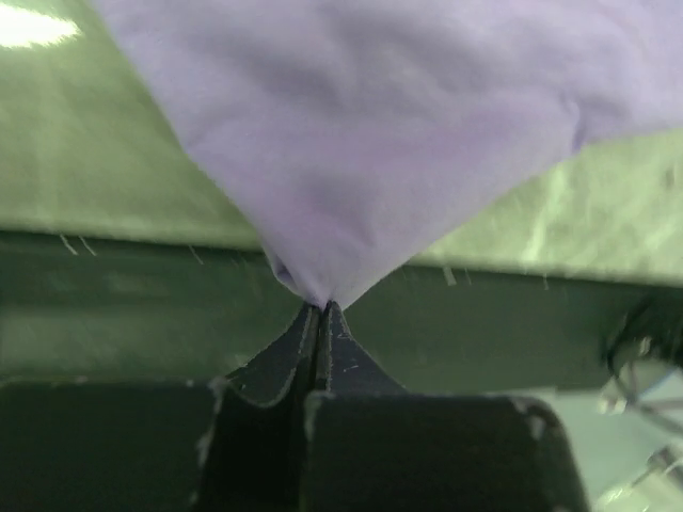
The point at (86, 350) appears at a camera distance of 19 cm.
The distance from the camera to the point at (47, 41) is 12 cm.
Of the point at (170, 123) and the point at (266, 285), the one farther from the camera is the point at (266, 285).
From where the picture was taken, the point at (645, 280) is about 31 cm away.
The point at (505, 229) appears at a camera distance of 23 cm.
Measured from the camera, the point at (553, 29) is 16 cm away.
